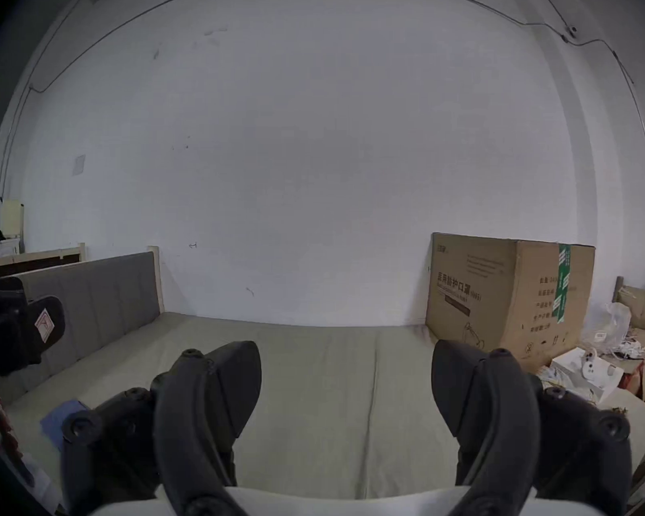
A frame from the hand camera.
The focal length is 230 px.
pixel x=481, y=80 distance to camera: 34.8 inches.
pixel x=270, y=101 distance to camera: 39.6 inches.
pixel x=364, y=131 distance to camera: 40.0 inches.
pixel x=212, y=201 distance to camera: 42.7 inches.
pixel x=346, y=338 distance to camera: 39.0 inches.
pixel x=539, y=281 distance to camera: 18.7 inches.
